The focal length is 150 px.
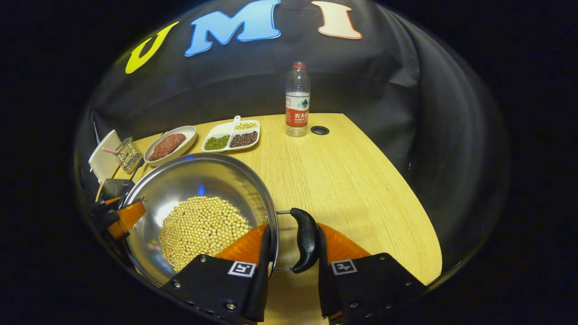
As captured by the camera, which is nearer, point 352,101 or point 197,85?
point 197,85

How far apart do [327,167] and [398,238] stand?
0.713 ft

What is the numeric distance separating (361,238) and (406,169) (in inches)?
27.37

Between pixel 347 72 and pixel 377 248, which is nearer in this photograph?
pixel 377 248

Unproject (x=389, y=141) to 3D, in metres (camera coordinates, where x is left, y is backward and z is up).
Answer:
(-0.473, -0.566, 0.135)

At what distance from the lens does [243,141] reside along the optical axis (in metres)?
0.36

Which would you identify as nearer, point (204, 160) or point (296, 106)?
point (204, 160)

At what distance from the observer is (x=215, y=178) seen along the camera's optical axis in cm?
22.2

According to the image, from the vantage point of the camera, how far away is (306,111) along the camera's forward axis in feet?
1.15

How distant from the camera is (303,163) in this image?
0.31m

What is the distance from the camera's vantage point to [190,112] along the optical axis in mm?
454

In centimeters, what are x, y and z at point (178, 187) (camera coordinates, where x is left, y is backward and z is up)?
(21.3, -21.1, -4.5)

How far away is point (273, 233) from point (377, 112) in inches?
25.34

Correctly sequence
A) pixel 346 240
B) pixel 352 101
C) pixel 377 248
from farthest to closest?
pixel 352 101, pixel 377 248, pixel 346 240

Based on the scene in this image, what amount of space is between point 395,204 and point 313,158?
8.37 inches

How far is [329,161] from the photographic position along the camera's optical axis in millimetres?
317

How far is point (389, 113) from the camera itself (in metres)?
0.49

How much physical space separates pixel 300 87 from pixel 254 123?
8.13 inches

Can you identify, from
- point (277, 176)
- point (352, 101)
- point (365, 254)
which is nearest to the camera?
point (365, 254)

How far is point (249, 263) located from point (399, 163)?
0.81 metres

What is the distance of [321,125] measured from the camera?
0.46m

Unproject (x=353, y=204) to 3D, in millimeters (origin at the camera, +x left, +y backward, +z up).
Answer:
(-110, -227, -75)

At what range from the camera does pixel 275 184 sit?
0.876 feet
